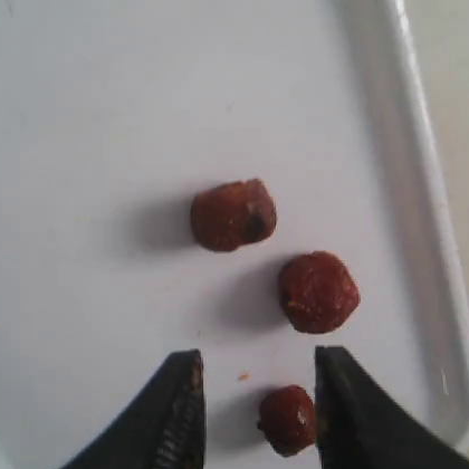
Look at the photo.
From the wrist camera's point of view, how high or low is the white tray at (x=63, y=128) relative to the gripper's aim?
The white tray is 45 mm up.
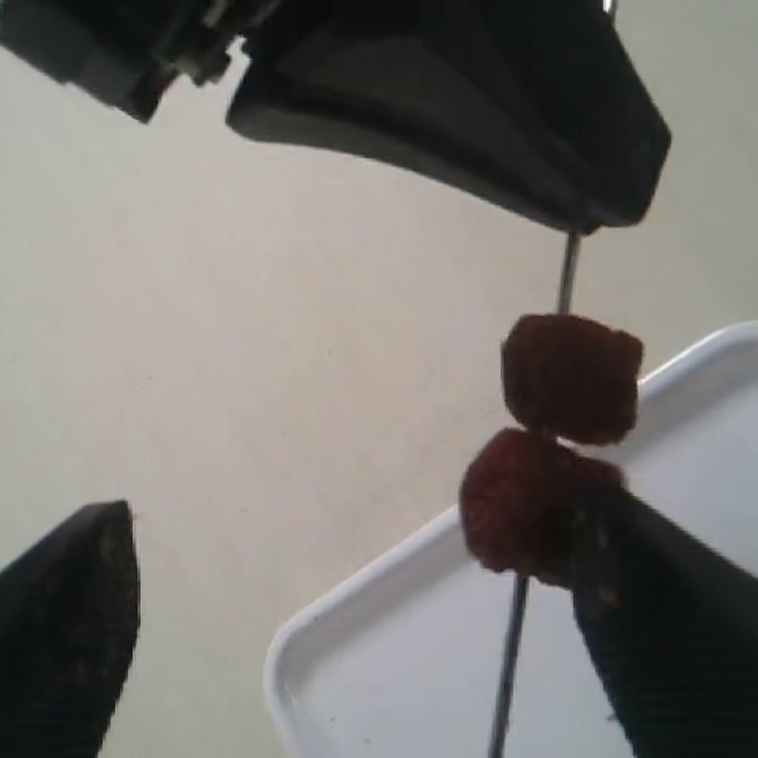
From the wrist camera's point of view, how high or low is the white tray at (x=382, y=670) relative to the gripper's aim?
The white tray at (x=382, y=670) is 164 mm down.
